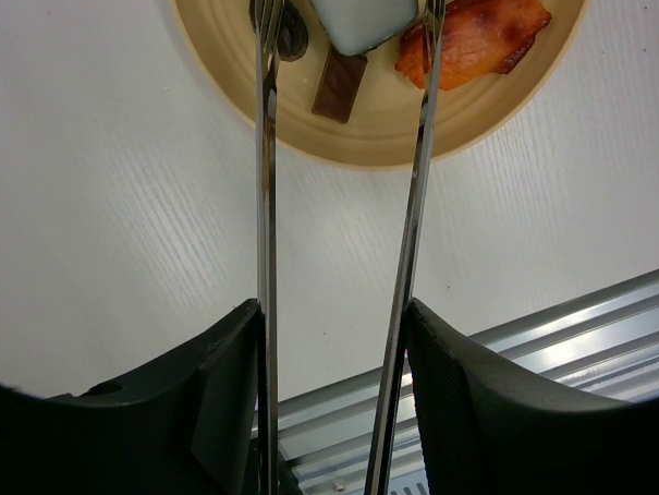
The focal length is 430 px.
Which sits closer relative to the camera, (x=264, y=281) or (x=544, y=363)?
(x=264, y=281)

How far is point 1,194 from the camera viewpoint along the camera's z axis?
0.249 m

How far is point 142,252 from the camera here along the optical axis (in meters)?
0.264

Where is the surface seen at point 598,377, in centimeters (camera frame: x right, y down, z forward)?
(19.6, 9.5, 30.5)

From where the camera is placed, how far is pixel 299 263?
27.0 centimetres

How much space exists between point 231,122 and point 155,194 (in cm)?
6.3

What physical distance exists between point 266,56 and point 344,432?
10.24 inches

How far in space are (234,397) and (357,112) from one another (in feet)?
0.572

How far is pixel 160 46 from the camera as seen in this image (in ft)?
0.734

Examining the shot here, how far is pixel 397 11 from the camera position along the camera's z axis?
0.184 metres

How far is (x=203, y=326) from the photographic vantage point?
28.4 centimetres

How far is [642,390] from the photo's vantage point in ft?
1.016

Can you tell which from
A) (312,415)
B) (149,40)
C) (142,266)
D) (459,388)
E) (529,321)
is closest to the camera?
(459,388)

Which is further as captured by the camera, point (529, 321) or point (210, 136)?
point (529, 321)

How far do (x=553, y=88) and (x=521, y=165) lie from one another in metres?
0.044

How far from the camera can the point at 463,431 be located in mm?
80

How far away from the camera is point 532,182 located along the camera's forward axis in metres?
0.256

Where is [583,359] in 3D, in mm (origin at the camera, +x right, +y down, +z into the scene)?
(182, 80, 301)

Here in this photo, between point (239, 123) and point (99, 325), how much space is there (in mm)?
165

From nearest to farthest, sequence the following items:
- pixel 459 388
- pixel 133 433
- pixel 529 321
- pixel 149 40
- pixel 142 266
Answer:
pixel 133 433, pixel 459 388, pixel 149 40, pixel 142 266, pixel 529 321

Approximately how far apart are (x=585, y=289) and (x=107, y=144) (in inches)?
12.33

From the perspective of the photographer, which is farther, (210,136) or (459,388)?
(210,136)

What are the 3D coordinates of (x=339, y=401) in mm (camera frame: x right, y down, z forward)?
(7, 112, 308)
